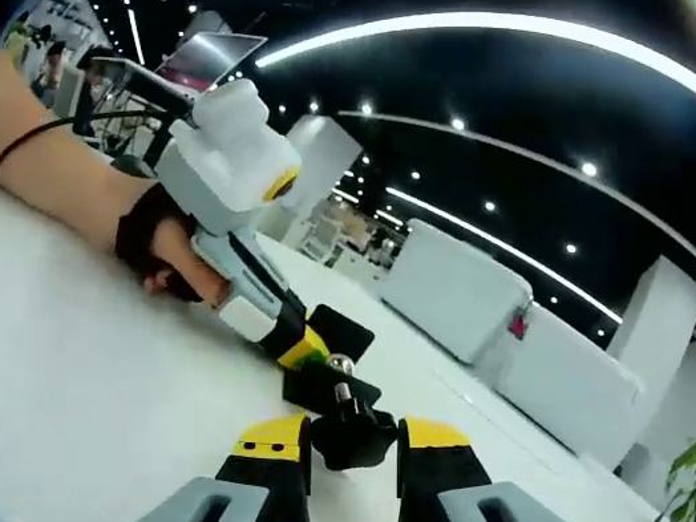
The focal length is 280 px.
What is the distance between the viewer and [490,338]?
2.197 feet

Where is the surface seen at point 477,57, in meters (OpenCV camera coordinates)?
(1.156, -1.913, 1.886)

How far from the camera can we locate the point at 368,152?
184.19 inches

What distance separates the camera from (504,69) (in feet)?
5.970

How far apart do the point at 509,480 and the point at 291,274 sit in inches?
17.42

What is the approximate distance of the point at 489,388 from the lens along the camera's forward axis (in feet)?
1.907

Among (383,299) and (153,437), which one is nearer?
(153,437)

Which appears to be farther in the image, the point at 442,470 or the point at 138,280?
the point at 138,280

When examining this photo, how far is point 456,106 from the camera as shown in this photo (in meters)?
2.708

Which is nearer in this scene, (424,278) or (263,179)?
(263,179)

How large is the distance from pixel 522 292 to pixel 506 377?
8.81 inches

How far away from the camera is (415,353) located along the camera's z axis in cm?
48.0

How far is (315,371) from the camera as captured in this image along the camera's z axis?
0.158m

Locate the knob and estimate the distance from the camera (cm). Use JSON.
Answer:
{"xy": [351, 438], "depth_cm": 9.8}

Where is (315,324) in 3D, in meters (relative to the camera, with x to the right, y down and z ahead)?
(-0.023, 0.045, 0.196)

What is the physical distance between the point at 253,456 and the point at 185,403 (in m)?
0.059

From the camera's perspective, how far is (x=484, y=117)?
8.419 feet

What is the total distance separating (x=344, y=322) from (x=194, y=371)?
0.110m
